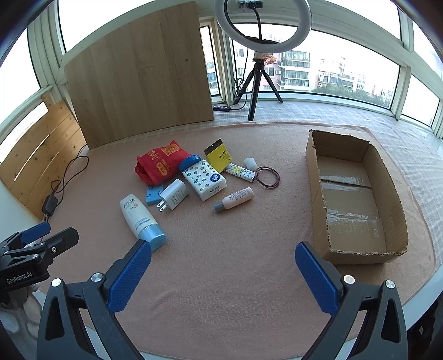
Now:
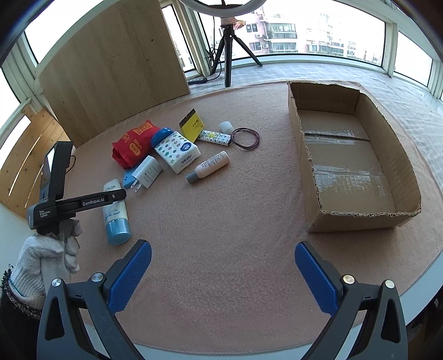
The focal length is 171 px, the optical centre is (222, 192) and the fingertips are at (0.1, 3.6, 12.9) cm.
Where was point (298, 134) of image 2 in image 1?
[315, 181]
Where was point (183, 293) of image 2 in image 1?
[204, 309]
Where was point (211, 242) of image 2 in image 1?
[234, 267]
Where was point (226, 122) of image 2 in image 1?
[251, 159]
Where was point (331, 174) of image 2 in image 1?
[337, 217]
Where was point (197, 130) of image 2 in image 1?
[225, 162]
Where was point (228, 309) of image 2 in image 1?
[244, 324]
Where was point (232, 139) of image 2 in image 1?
[256, 177]
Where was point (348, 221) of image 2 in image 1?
[348, 258]
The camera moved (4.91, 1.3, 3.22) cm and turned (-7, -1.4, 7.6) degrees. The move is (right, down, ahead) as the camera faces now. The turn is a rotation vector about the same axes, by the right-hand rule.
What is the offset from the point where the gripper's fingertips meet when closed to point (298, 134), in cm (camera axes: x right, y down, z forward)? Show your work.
In image 1: (315, 181)
Lens distortion: too large to triangulate
Estimated depth ~ 22.1 cm
Right of the camera ~ 11.0 cm
Down from the camera ~ -8.4 cm
From the fingertips = (right, down, depth) - fingertips = (11.0, -8.4, 22.1) - (0.1, 3.6, 12.9) = (10.9, -12.0, 9.2) cm
Between the fingers? no
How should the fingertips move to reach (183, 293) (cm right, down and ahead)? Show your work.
In image 1: (204, 309)
Lens distortion: too large to triangulate
Estimated depth ~ 18.3 cm
Right of the camera ~ -4.9 cm
Down from the camera ~ 12.7 cm
From the fingertips = (right, down, depth) - fingertips = (-4.9, 12.7, 18.3) - (0.1, 3.6, 12.9) = (-5.0, 9.1, 5.4) cm
Between the fingers? no
